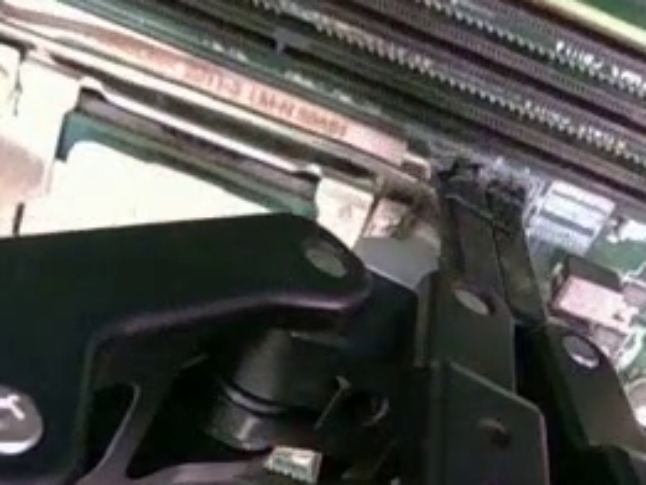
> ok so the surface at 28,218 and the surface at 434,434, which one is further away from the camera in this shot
The surface at 28,218
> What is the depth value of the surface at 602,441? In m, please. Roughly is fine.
~0.10 metres
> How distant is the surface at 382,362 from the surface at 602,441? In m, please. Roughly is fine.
~0.03 metres
